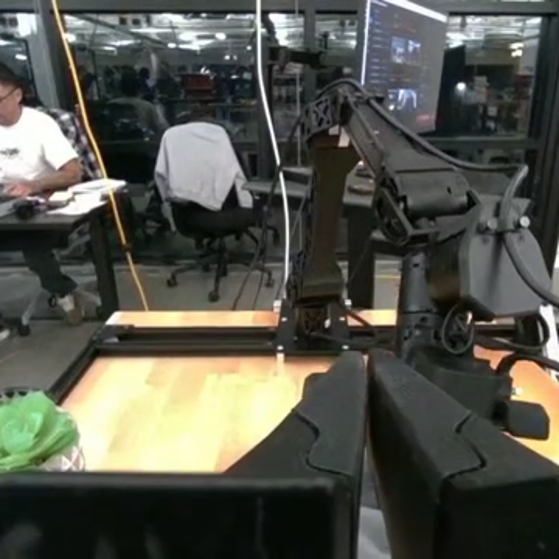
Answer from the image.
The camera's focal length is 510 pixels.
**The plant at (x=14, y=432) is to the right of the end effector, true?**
No

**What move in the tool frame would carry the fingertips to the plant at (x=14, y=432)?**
Left 10.8 inches, down 8.2 inches, forward 10.3 inches

